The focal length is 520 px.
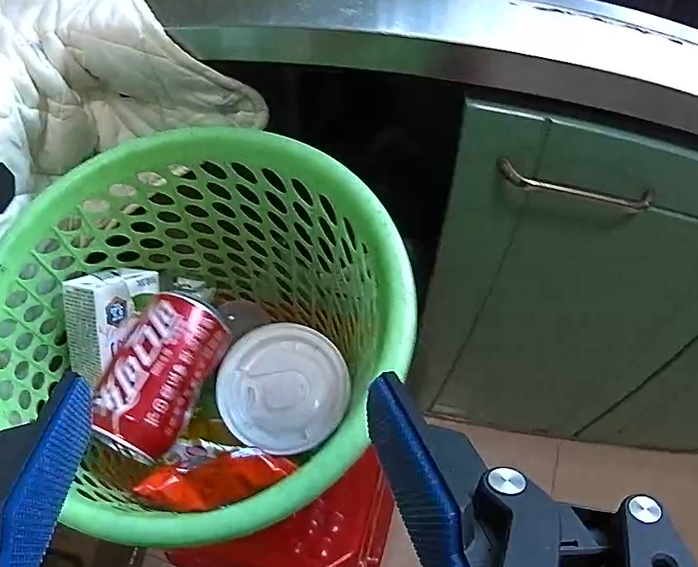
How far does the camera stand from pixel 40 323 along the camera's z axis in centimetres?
32.4

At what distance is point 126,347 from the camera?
31.0cm

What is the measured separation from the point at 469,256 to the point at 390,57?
214 millimetres

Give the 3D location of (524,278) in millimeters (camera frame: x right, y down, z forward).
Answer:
(171, -3, 481)

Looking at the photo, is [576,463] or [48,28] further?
[576,463]

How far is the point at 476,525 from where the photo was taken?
0.079 m

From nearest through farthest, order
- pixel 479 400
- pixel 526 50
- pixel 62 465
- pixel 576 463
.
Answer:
pixel 62 465 → pixel 526 50 → pixel 479 400 → pixel 576 463

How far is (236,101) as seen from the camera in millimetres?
388

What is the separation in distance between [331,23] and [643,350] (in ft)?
1.657

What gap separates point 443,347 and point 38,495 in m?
0.592

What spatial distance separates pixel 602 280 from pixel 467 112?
23.2 centimetres

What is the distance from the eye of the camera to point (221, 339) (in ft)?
1.120

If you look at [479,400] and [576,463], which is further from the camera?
[576,463]

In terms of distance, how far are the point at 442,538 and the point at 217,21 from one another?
0.344 m

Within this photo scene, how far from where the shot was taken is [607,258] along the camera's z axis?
43.0 centimetres

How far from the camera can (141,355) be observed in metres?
0.308

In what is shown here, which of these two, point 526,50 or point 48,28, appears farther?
point 48,28

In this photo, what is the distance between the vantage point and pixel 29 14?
32.5 cm

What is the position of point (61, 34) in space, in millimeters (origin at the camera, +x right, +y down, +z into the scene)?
(-215, -195, 323)

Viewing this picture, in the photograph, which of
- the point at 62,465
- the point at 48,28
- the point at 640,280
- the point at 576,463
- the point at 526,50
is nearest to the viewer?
the point at 62,465

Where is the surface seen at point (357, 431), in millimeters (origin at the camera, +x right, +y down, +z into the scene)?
(6, 67, 231)

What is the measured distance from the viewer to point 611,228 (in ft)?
1.304

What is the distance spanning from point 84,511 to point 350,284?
21.9 cm
